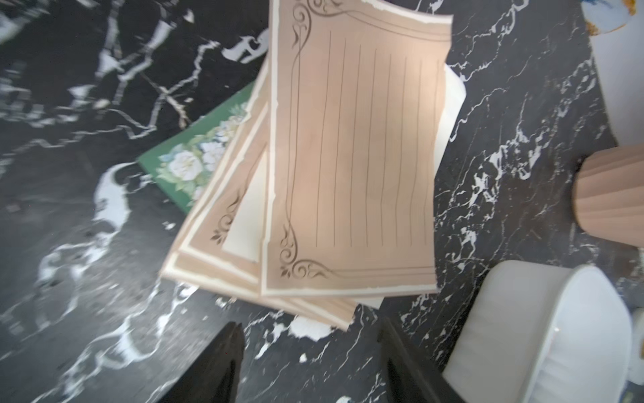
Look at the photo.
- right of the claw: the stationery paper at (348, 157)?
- yes
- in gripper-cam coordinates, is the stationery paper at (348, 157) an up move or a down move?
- up
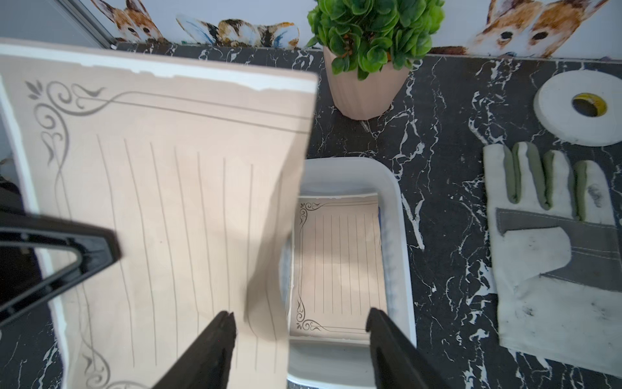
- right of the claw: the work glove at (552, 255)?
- yes
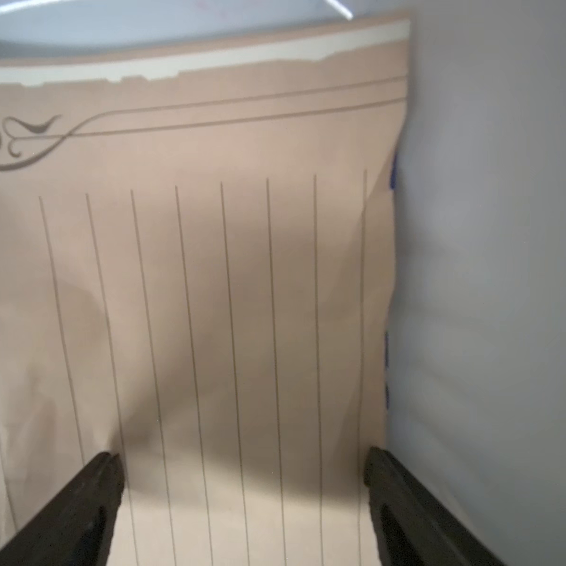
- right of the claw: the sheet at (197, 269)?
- no
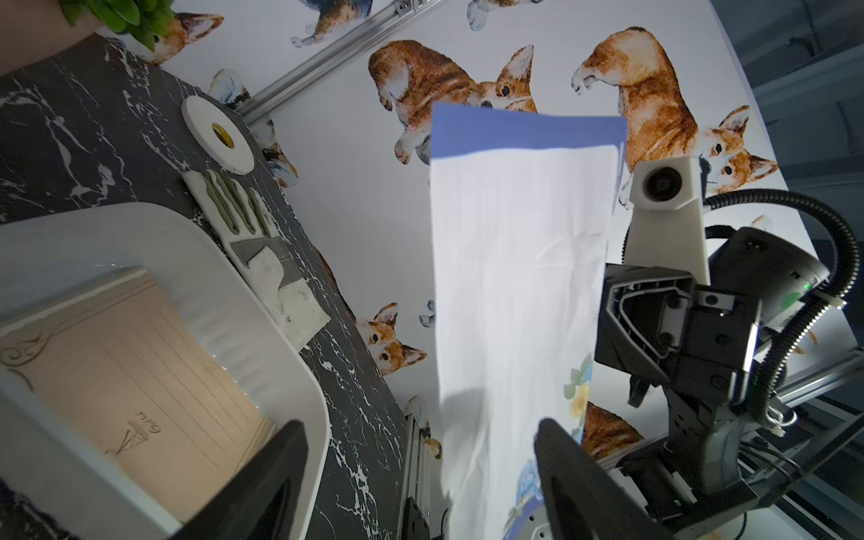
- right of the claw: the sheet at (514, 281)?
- yes
